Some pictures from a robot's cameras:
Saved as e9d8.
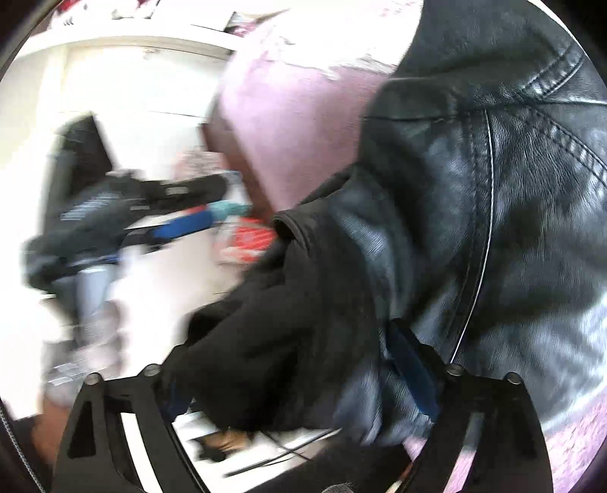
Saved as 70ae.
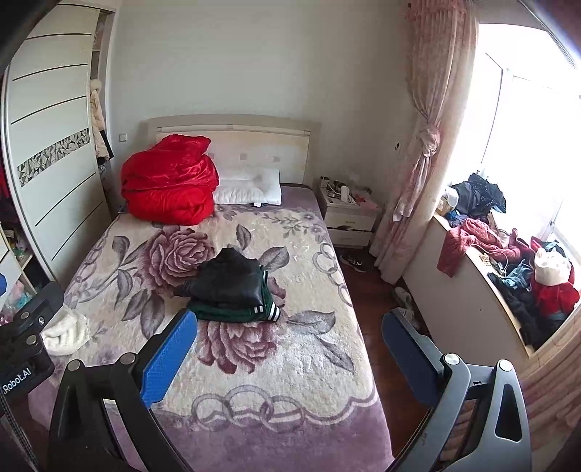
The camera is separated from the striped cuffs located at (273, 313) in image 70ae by 97.3 centimetres.
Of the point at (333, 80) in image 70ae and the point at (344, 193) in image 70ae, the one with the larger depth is the point at (344, 193) in image 70ae.
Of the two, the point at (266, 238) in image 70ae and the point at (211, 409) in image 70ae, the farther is the point at (266, 238) in image 70ae.
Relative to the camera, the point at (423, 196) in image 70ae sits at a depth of 157.3 centimetres.
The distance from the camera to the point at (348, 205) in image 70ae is 208.1 centimetres.
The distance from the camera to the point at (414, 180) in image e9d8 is 13.7 centimetres.
